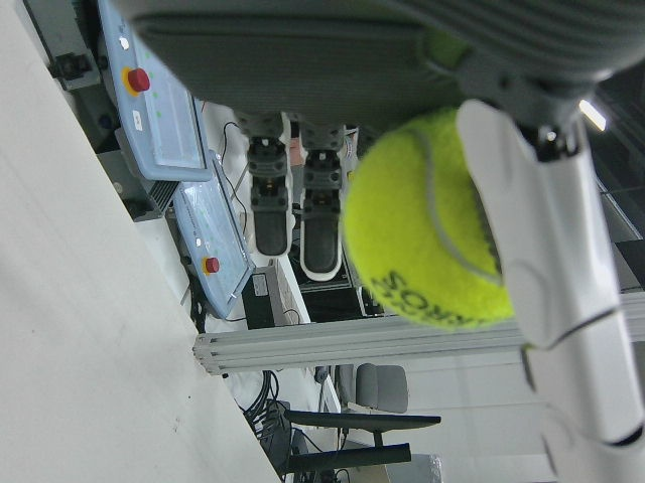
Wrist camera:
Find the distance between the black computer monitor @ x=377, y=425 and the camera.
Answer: 38.6 inches.
